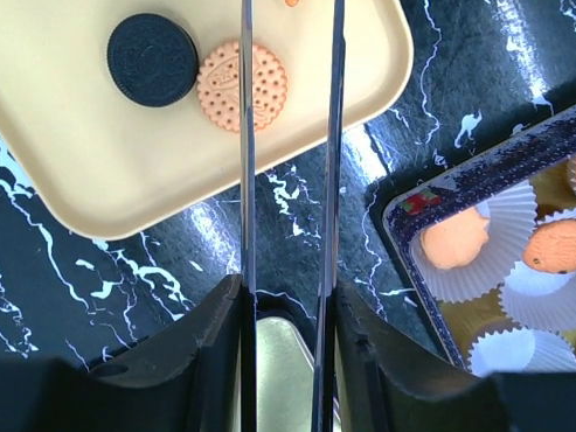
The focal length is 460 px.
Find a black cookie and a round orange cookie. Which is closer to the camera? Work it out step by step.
Black cookie: at (152, 56), depth ≈ 23.3 cm
Round orange cookie: at (566, 245), depth ≈ 26.4 cm
Compare the depths: 23.3 < 26.4
Closer: black cookie
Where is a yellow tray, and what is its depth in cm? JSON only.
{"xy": [22, 15], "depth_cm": 23.4}
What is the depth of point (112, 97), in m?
0.25
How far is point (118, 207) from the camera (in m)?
0.27
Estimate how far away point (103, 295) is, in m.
0.29
